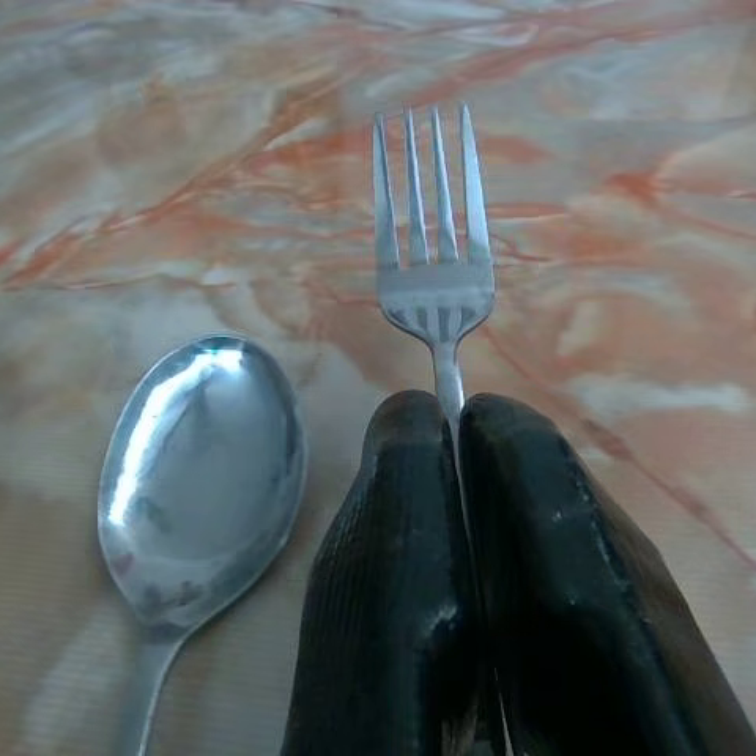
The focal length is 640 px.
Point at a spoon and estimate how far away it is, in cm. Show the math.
Pixel: (203, 470)
Edge pixels: (127, 706), (248, 343)
Size in pixels = sqrt((248 - 127)**2 + (706 - 343)**2) = 383 px
True size ~ 7.8 cm
Depth = focal length * true size / size in pixels = 640 * 7.8 / 383 = 13.0 cm
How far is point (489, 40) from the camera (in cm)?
29.7
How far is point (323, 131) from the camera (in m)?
0.249
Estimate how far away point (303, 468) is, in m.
0.133
